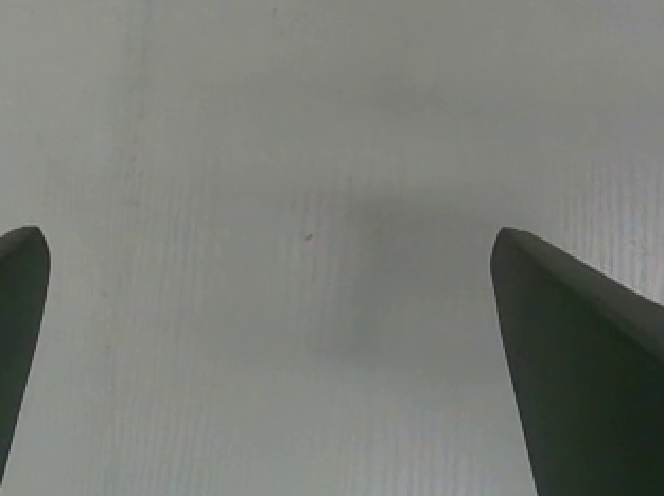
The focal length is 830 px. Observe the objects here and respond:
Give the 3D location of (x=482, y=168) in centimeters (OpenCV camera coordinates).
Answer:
(6.6, -3.5, 36.2)

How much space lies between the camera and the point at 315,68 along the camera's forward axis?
371 millimetres

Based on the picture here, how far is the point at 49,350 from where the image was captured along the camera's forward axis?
391mm

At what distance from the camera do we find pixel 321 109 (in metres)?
0.371

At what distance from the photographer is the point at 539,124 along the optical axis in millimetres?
358

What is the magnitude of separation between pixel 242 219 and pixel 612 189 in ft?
0.517

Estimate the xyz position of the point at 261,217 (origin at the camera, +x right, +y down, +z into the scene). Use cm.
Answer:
(-3.0, -1.5, 37.5)

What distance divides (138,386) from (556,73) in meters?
0.231

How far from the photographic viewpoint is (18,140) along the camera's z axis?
39.3 centimetres

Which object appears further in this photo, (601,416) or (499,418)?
(499,418)

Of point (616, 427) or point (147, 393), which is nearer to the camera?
point (616, 427)

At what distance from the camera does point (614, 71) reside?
0.355 meters

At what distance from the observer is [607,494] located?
0.350 feet

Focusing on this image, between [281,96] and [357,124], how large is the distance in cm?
3.7

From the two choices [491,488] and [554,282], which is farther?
[491,488]

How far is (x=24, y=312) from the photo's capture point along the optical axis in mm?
137

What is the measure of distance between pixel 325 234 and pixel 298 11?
102 millimetres

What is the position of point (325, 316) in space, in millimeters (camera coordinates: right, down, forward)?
(-1, 29, 371)

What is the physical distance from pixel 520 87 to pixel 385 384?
14.0 centimetres

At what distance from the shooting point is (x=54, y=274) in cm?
39.1

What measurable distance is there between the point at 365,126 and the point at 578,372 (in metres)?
0.263
